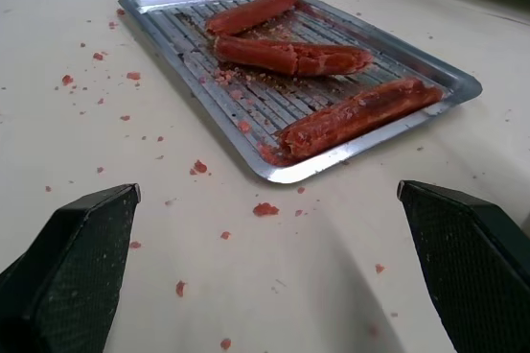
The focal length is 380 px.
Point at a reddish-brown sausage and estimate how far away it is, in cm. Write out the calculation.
Location: (233, 21)
Endpoints: (248, 3), (257, 24)
Span in pixels = √((257 - 248)² + (24 - 3)²) = 23 px
Real span ≈ 1.7 cm
Distance = focal length · real span / span in pixels = 380 · 1.7 / 23 = 28.1 cm
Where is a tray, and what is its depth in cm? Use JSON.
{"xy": [171, 16], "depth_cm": 28.1}
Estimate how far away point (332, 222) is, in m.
0.143
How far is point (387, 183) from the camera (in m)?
0.161
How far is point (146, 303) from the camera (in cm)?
11.6
